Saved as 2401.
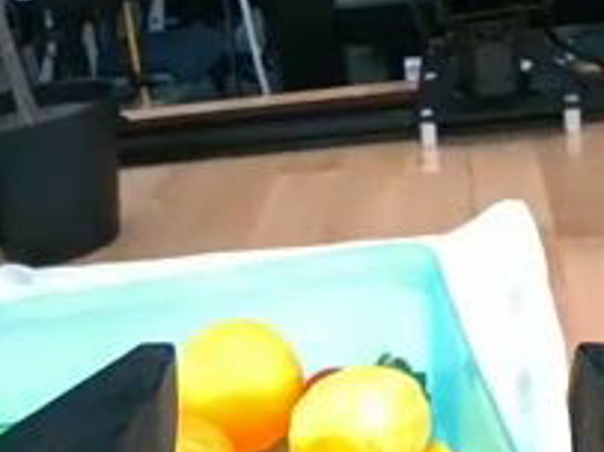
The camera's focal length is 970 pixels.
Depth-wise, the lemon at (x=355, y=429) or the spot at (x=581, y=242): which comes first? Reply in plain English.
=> The lemon at (x=355, y=429) is closest.
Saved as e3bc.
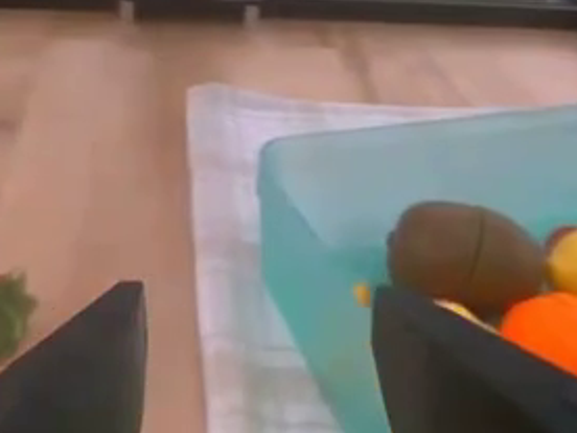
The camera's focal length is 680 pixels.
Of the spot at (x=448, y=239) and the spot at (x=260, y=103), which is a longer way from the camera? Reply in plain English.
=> The spot at (x=260, y=103).
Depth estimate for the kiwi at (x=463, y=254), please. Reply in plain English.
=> Approximately 30.1cm.
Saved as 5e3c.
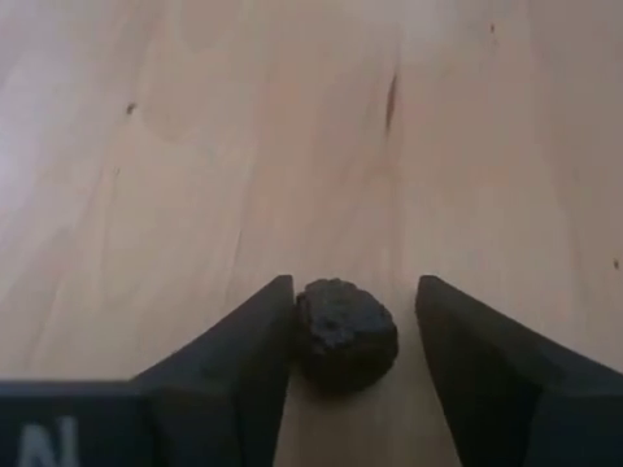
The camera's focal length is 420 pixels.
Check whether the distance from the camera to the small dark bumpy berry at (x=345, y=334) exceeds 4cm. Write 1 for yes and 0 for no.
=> 1
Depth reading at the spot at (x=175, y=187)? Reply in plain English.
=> Approximately 11.0cm.
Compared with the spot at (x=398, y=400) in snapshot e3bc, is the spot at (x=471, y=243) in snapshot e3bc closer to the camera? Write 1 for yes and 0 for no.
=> 0
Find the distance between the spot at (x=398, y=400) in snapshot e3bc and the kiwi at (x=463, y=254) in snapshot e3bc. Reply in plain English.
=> My estimate is 21.1cm.
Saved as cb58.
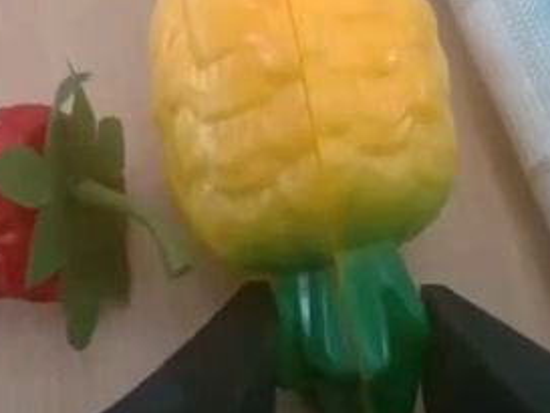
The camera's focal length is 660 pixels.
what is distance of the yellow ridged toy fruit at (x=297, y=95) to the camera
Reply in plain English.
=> Its depth is about 9.0cm.
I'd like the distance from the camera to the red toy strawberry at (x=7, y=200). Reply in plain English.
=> 9.7cm, roughly.
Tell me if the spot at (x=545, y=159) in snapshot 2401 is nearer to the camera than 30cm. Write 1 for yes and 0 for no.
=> 0
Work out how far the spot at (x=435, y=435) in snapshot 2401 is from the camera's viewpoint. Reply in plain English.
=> I'd estimate 37.3cm.
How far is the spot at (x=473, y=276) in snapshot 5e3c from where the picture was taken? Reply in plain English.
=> Maybe 9.7cm.
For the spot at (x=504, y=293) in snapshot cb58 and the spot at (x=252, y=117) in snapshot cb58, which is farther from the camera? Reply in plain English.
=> I'd go with the spot at (x=504, y=293) in snapshot cb58.
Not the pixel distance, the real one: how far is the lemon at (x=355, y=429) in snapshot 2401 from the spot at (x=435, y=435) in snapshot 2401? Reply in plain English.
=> approx 5.8cm
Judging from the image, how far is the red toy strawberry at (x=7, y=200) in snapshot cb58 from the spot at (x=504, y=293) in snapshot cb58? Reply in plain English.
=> About 8.6cm.
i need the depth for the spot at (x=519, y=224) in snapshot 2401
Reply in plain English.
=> Somewhere near 52.9cm.
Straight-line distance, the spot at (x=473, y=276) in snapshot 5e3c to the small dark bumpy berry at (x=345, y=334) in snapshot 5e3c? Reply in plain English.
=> About 3.4cm, straight-line.
